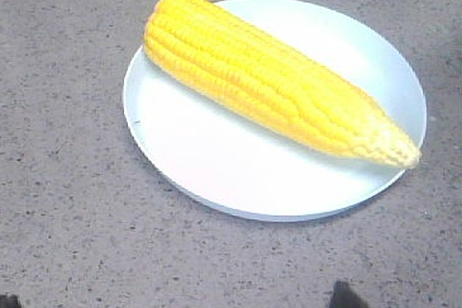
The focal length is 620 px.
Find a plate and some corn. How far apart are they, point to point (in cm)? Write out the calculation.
Plate: at (239, 167), depth ≈ 36.5 cm
Corn: at (217, 53), depth ≈ 36.4 cm
Gap in the image plane ≈ 6.8 cm
Depth gap = 36.5 - 36.4 = 0.1 cm
Total distance = √(gap in the image plane² + depth gap²) = √(6.8² + 0.1²) = 6.8 cm
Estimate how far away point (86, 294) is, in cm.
32.0
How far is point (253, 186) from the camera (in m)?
0.357
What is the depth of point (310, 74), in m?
0.348
